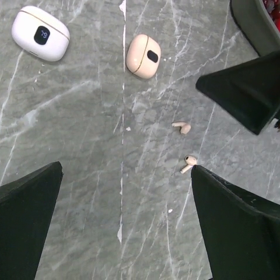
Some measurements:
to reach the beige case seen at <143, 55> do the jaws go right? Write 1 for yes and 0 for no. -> 1
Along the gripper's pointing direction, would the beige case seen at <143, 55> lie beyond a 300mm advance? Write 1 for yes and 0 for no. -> 0
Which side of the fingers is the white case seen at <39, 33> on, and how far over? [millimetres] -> Roughly 91mm to the left.
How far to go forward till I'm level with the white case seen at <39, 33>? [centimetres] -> Roughly 14.4cm ahead of the tips.
